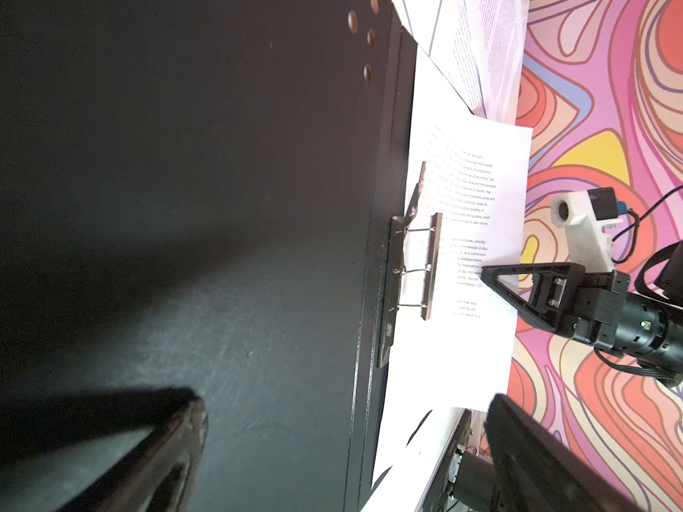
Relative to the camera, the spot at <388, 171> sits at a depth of 17.6 cm.
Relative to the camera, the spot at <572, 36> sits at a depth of 49.4 cm.
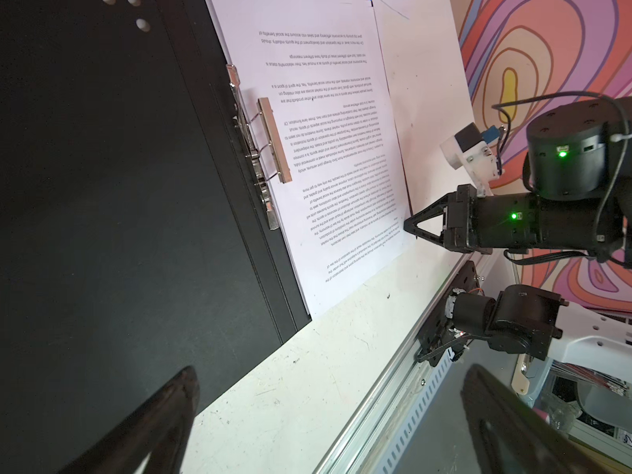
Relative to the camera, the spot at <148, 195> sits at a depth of 20.2 cm.
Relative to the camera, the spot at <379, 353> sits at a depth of 36.0 cm.
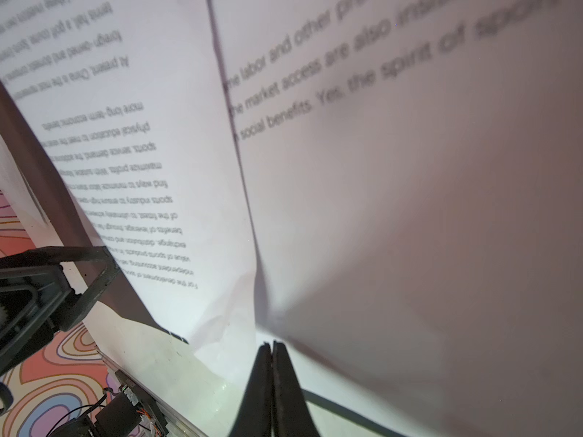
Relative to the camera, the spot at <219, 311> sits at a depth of 11.8 cm.
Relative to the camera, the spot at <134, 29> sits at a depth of 6.8 cm.
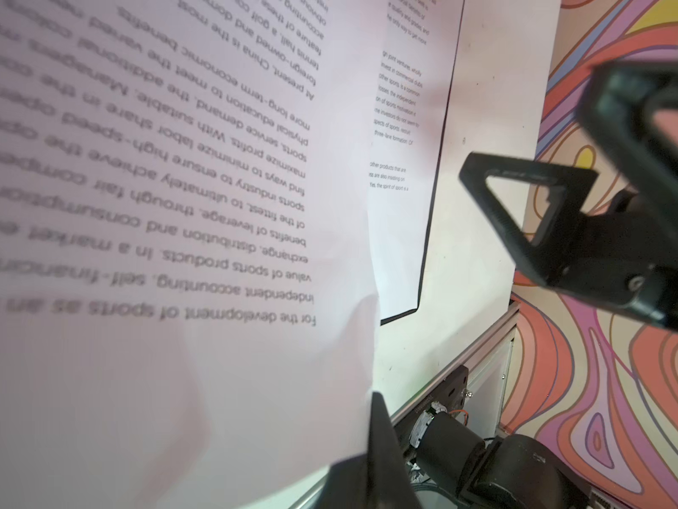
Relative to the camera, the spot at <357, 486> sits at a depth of 6.1 cm.
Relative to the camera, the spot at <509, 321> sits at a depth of 48.1 cm.
